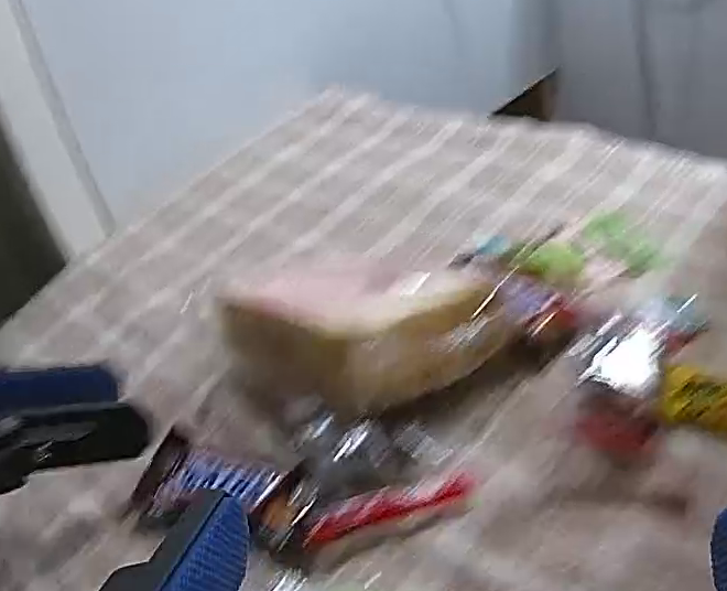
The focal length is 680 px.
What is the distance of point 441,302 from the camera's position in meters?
0.237

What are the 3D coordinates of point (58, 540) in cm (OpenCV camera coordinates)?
(-13.3, 10.1, 25.6)

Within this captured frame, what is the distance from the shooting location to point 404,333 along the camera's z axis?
0.740 feet

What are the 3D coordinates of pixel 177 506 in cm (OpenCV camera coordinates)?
(-7.2, 7.8, 24.3)

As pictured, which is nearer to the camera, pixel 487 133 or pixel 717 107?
pixel 487 133

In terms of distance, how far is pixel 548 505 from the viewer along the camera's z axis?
0.710 feet

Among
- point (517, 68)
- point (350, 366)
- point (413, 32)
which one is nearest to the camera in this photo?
point (350, 366)

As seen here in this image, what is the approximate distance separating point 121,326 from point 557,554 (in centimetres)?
26.9

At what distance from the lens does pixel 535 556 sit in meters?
0.202

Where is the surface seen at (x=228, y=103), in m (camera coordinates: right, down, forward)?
(-0.111, -0.153, 0.525)

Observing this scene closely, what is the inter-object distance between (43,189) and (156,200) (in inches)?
3.87

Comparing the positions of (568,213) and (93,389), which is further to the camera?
(568,213)

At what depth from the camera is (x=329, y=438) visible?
233 millimetres

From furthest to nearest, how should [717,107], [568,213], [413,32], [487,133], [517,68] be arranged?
1. [517,68]
2. [717,107]
3. [413,32]
4. [487,133]
5. [568,213]

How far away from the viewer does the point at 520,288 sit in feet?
0.897

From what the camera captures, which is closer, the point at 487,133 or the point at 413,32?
the point at 487,133

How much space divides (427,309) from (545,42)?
27.20 inches

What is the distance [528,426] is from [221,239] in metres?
0.242

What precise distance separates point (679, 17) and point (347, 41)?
1.285 ft

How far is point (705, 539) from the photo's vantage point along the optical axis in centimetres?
18.8

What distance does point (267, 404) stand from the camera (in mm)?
290

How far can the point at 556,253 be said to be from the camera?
0.301m

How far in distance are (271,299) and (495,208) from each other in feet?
0.533
